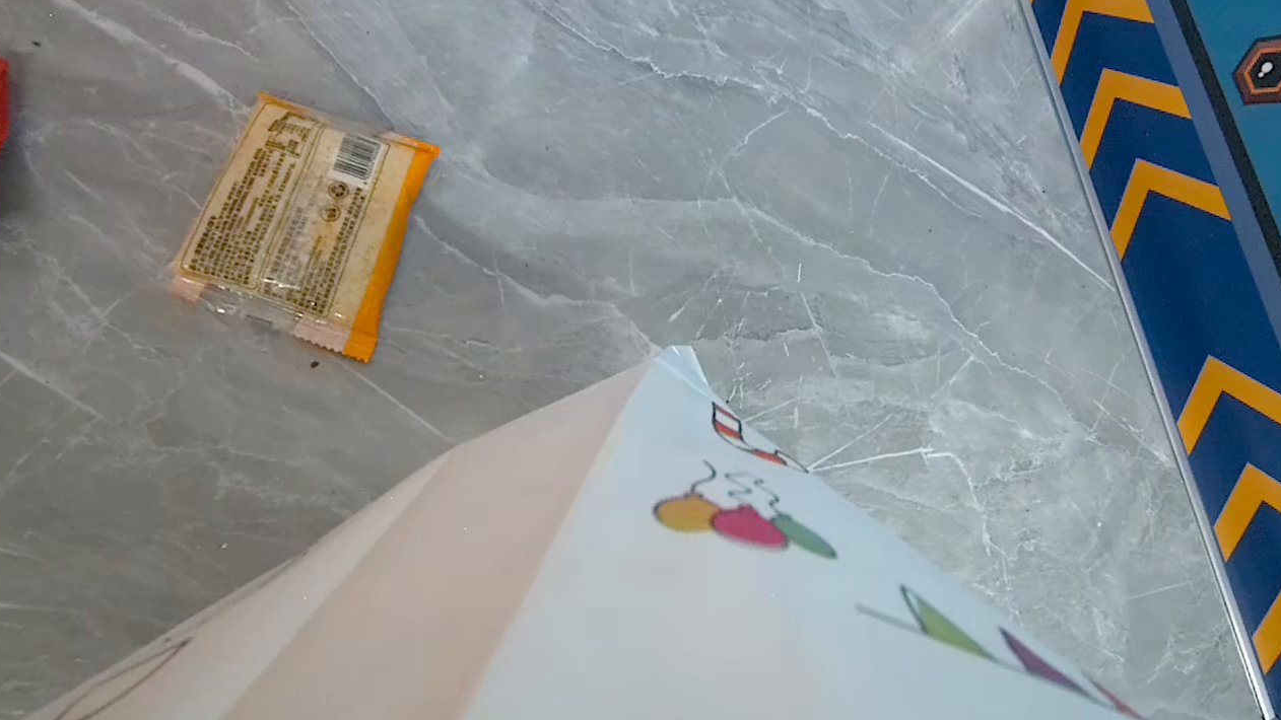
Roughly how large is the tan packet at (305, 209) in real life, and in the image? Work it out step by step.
Actual size ≈ 9.1 cm
Edges: (269, 320), (335, 118)
Size in pixels = √((335 - 269)² + (320 - 118)²) = 213 px
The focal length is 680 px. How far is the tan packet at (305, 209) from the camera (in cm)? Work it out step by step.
Distance = focal length · actual size / size in pixels = 680 · 9.1 / 213 = 29.1 cm
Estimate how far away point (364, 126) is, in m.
0.32
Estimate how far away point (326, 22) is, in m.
0.34
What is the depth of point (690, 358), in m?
0.35
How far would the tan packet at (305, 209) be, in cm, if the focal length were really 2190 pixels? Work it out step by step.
Distance = focal length · actual size / size in pixels = 2190 · 9.1 / 213 = 93.6 cm
